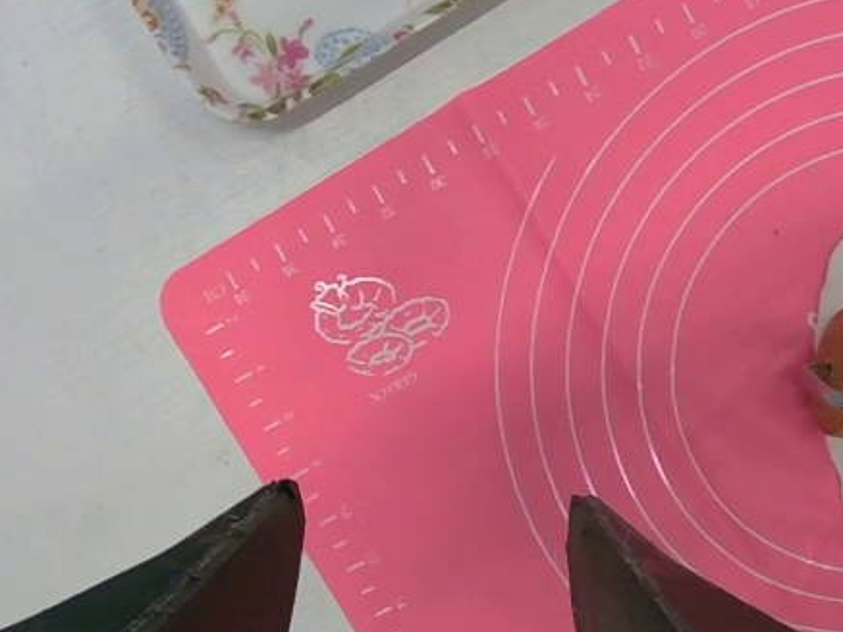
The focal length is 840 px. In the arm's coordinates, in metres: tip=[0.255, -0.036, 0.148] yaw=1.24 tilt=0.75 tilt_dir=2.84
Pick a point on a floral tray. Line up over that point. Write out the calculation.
Floral tray: at (272, 16)
Going straight down, the gripper lands at: (458, 409)
Gap right in the picture ≈ -0.060 m
Gap up in the picture ≈ 0.129 m
Picture right, in the arm's axes = (cos(yaw), sin(yaw)) = (cos(1.24), sin(1.24)) = (0.325, 0.946)
Picture up, in the arm's axes = (-sin(yaw), cos(yaw)) = (-0.946, 0.325)
Move = gap right × picture right + gap up × picture up = -0.060 × (0.325, 0.946) + 0.129 × (-0.946, 0.325) = (-0.142, -0.015) m
Target = tip + move = (0.255, -0.036) + (-0.142, -0.015) = (0.113, -0.051) m
Distance to move = √((-0.142)² + (-0.015)²) = 0.143 m
Lined up before the move (within 0.02 m)? 0.143 ≥ 0.02, so no
